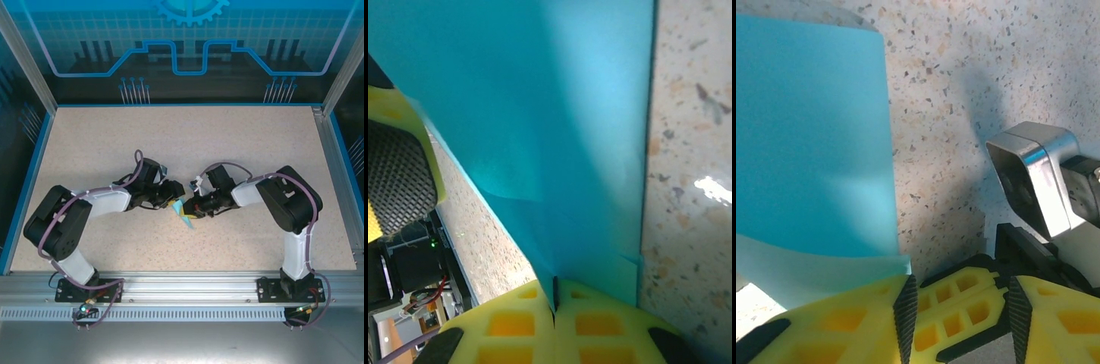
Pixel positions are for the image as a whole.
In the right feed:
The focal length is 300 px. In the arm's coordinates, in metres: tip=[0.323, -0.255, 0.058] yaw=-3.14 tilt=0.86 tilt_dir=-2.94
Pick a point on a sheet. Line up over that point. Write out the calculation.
Sheet: at (800, 136)
Going straight down, the gripper lands at: (880, 240)
Error right in the picture ≈ -0.024 m
Error up in the picture ≈ 0.047 m
Picture right, in the arm's axes = (cos(yaw), sin(yaw)) = (cos(-3.14), sin(-3.14)) = (-1.000, -0.002)
Picture up, in the arm's axes = (-sin(yaw), cos(yaw)) = (0.002, -1.000)
Move = error right * picture right + error up * picture up = -0.024 * (-1.000, -0.002) + 0.047 * (0.002, -1.000) = (0.024, -0.047) m
New position = tip + move = (0.323, -0.255) + (0.024, -0.047) = (0.347, -0.302) m
Length of the move = sqrt(0.024^2 + (-0.047)^2) = 0.053 m
Lined up to begin with (within 0.02 m)? 0.053 >= 0.02, so no
